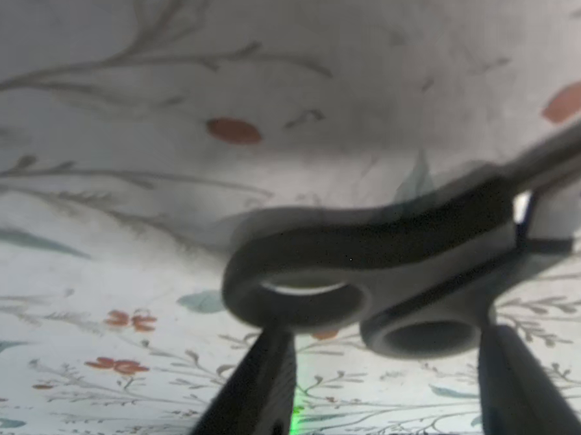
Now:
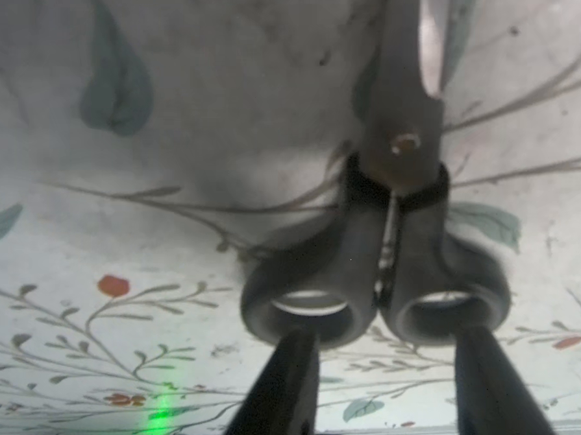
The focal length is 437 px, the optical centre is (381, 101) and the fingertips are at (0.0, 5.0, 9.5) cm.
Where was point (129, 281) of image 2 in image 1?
[340, 329]
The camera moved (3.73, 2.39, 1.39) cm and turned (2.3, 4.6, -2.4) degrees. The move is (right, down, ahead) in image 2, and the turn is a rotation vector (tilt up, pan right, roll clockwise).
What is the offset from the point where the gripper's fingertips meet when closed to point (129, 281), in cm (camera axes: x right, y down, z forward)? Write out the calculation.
Same point in image 1: (340, 329)
Lens distortion: small
Without the rotation = (340, 329) rotated by (-2.3, -4.6, 2.4) degrees = (293, 352)
Disparity in x = 293 − 129 = 164 px
Pixels from centre = 293 − 381 = -88 px
Depth = (focal length × move right − pixels from centre × move ahead) ÷ disparity = (437 × 3.73 − (-88) × 1.39) ÷ 164 = (1630.01 − (-122.32)) ÷ 164 = 1752.33 ÷ 164 = 10.7 cm
Right of the camera ≈ -6.2 cm
Down from the camera ≈ 4.1 cm
From the fingertips = (right, down, depth) − fingertips = (-6.2, 4.1, 10.7) − (0.0, 5.0, 9.5) = (-6.2, -0.9, 1.2) cm
Between the fingers? no
